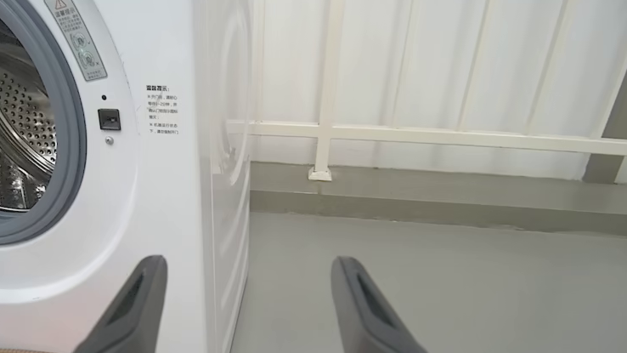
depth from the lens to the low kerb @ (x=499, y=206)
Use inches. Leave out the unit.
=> 53.4
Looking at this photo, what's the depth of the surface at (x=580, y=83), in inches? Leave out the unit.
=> 60.4
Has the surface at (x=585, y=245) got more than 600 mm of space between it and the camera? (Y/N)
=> Y
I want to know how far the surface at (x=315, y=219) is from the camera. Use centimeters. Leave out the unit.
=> 134.4
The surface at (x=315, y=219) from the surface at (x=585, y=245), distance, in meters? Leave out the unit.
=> 0.774
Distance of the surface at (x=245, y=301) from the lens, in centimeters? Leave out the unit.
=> 90.5
